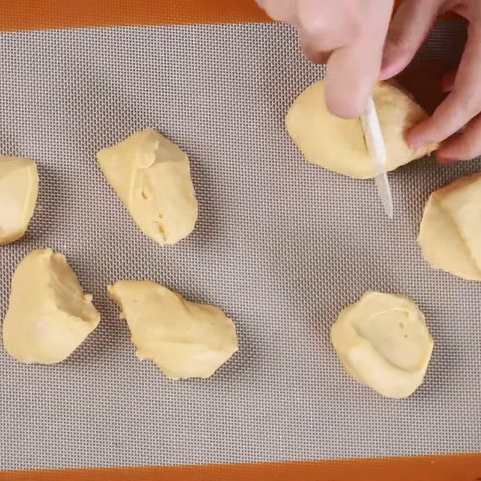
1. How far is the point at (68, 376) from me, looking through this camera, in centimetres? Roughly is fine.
42
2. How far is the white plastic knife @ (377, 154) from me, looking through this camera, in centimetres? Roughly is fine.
39
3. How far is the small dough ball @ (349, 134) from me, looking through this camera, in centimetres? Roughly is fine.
40
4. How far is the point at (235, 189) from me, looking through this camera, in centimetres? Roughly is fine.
42
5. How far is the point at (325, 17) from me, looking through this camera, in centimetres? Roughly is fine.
28
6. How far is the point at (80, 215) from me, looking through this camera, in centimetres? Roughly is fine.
42
